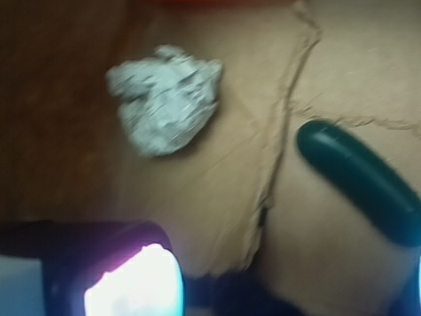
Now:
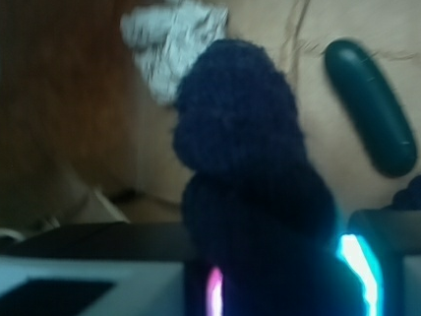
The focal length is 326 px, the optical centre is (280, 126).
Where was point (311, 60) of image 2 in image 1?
[302, 121]
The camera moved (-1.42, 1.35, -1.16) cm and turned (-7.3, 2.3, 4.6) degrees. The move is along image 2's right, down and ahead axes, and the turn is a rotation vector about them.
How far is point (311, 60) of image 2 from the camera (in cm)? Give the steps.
Same point in image 1: (302, 121)
Lens distortion: small
With the camera's turn undone = (302, 121) rotated by (7.3, -2.3, -4.6) degrees = (287, 78)
Parallax in x = 287 - 311 = -24 px
Pixels from centre = 287 - 280 = 7 px
Depth = (focal length * move right - pixels from centre * move ahead) / parallax = (326 * (-1.42) - 7 * (-1.16)) / (-24) = (-462.92 - (-8.12)) / (-24) = -454.8 / (-24) = 18.9 cm
